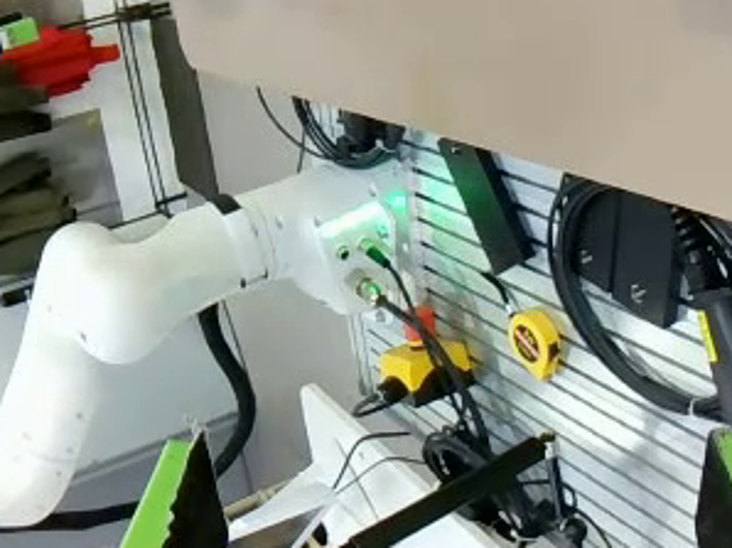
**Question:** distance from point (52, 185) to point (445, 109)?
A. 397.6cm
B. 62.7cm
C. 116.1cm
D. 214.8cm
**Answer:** A

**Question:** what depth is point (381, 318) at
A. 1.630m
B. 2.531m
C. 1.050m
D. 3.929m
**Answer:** C

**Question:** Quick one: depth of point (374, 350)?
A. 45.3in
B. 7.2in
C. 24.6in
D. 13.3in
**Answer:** A

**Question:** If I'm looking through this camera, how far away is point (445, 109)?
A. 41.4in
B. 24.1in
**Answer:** B

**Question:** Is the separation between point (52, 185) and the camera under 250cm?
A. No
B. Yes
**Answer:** A

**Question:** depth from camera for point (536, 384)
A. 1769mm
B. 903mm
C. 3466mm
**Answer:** B

